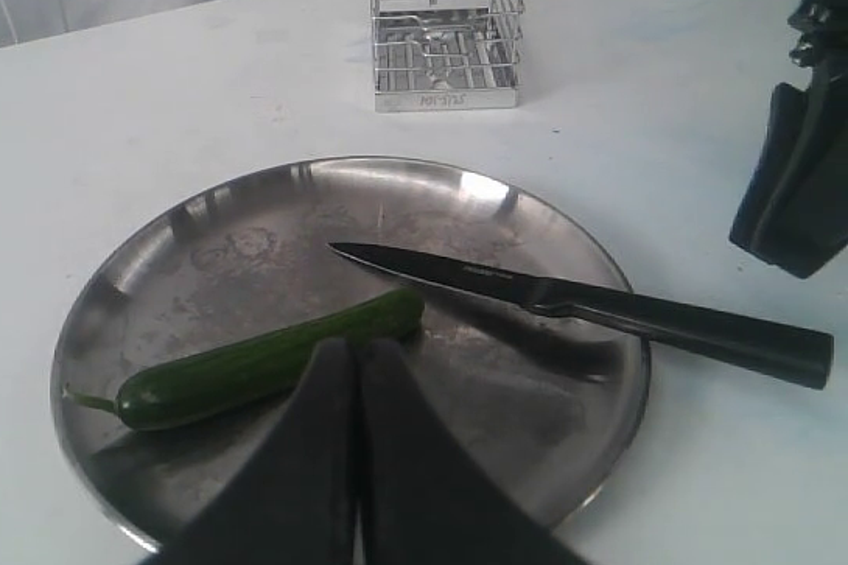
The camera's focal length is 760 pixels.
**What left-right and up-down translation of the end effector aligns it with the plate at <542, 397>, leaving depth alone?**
About 0.077 metres right and 0.115 metres down.

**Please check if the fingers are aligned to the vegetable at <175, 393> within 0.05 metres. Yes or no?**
No

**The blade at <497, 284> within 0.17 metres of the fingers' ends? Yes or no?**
No

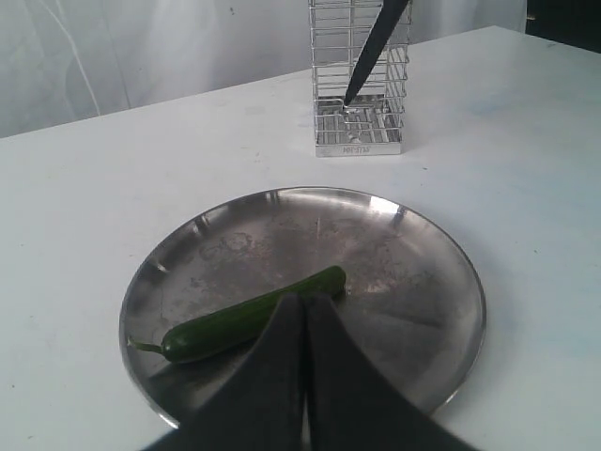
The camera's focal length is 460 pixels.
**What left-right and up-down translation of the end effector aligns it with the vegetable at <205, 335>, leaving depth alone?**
About 0.062 metres left and 0.111 metres down.

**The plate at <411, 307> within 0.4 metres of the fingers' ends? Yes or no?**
Yes

